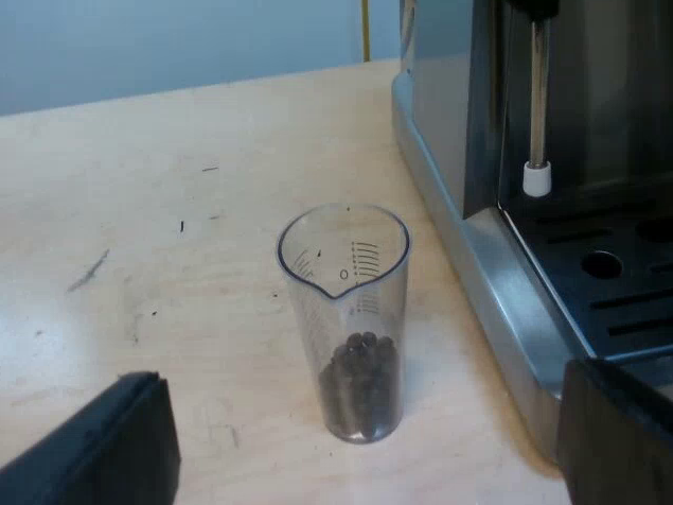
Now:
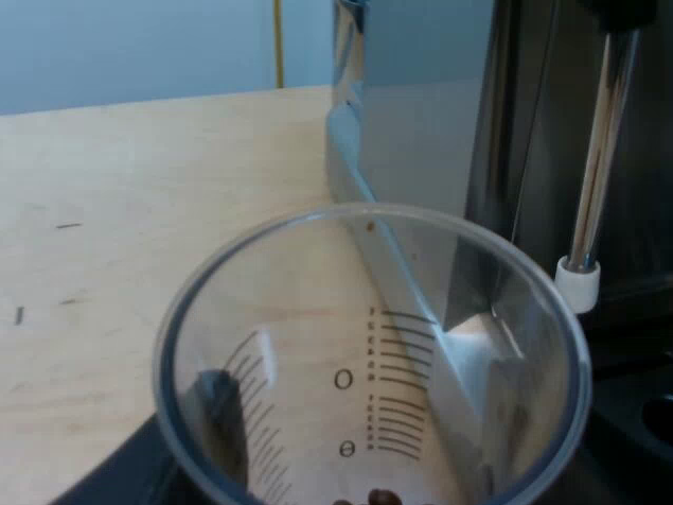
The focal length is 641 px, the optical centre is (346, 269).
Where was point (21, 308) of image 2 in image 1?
[183, 221]
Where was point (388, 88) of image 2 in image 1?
[427, 58]
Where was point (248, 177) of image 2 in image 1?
[335, 132]
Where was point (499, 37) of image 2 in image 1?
[478, 24]
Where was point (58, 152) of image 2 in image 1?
[198, 118]
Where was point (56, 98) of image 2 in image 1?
[180, 80]
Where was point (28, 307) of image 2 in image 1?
[186, 221]
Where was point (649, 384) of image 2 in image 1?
[591, 247]
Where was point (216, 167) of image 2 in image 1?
[311, 125]
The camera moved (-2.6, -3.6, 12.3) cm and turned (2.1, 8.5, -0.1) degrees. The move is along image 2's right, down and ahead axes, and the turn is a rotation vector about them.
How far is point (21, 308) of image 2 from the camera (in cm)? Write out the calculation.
Match in image 1: (183, 221)
Lens distortion: small
With the camera's turn undone = (183, 221) rotated by (-2.1, -8.5, 0.1) degrees = (78, 242)
Shift in y = 242 - 308 = -66 px
Pixels from centre = 242 - 269 = -27 px
Depth = (focal length * move down - pixels from centre * move ahead) / shift = (641 * (-3.6) - (-27) * 12.3) / (-66) = (-2307.6 - (-332.1)) / (-66) = -1975.5 / (-66) = 29.9 cm
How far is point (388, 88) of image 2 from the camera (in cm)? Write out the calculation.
Match in image 1: (427, 58)
Lens distortion: small
With the camera's turn undone = (427, 58) rotated by (-2.1, -8.5, 0.1) degrees = (331, 85)
Shift in x = 331 - 388 = -57 px
Pixels from centre = 331 - 346 = -15 px
Depth = (focal length * move right - pixels from centre * move ahead) / shift = (641 * (-2.6) - (-15) * 12.3) / (-57) = (-1666.6 - (-184.5)) / (-57) = -1482.1 / (-57) = 26.0 cm
